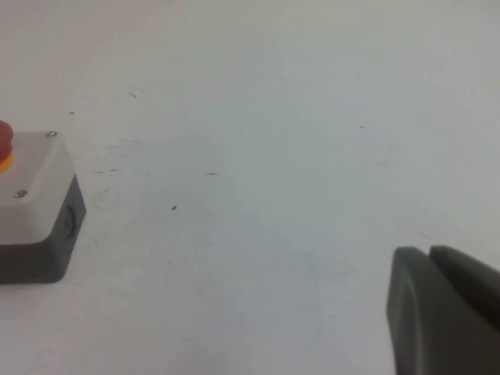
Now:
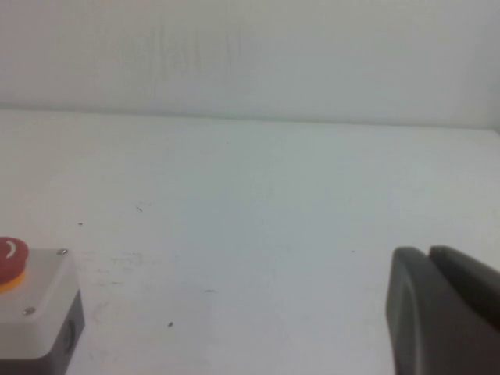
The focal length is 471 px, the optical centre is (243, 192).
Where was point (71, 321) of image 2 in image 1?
[70, 207]
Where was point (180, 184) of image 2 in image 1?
[174, 68]
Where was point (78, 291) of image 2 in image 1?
[74, 176]
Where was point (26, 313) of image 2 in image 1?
[18, 196]
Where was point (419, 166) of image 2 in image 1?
[433, 38]
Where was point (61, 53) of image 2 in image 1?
out of view
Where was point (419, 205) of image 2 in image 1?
[433, 78]
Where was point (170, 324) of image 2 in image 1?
[173, 207]
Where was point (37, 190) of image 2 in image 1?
[22, 79]
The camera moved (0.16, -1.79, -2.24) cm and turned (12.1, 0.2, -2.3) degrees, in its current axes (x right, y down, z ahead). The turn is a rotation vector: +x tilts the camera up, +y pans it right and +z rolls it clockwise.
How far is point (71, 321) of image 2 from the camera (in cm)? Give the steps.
Match in image 1: (70, 207)
Lens distortion: small
Without the rotation = (70, 207) rotated by (-12.1, -0.2, 2.3) degrees = (61, 302)
Disparity in y = 302 - 321 = -19 px
Pixels from centre = 302 - 192 = 110 px
Depth = (focal length · move down - pixels from centre · move ahead) / disparity = (471 · (-1.79) - 110 · (-2.24)) / (-19) = (-843.09 - (-246.4)) / (-19) = -596.69 / (-19) = 31.4 cm
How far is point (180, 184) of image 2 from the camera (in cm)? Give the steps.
Match in image 1: (174, 68)
Lens distortion: small
Without the rotation = (174, 68) rotated by (-12.1, -0.2, 2.3) degrees = (177, 168)
Disparity in y = 168 - 184 = -16 px
Pixels from centre = 168 - 192 = -24 px
Depth = (focal length · move down - pixels from centre · move ahead) / disparity = (471 · (-1.79) - (-24) · (-2.24)) / (-16) = (-843.09 - 53.76) / (-16) = -896.85 / (-16) = 56.1 cm
